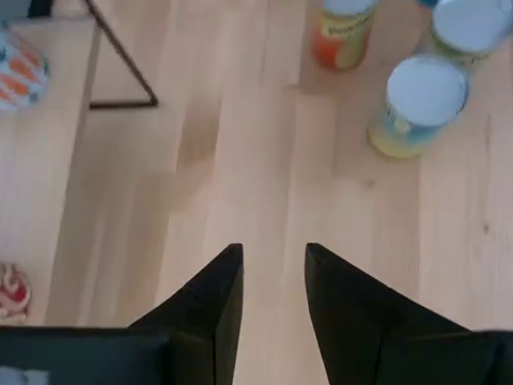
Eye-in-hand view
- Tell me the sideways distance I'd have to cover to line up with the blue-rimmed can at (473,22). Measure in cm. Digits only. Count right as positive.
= +19.7
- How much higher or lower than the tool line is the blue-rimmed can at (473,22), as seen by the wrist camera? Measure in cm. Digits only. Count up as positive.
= +9.6
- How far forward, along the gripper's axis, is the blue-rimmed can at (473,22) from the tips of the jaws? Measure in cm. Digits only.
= 24.4
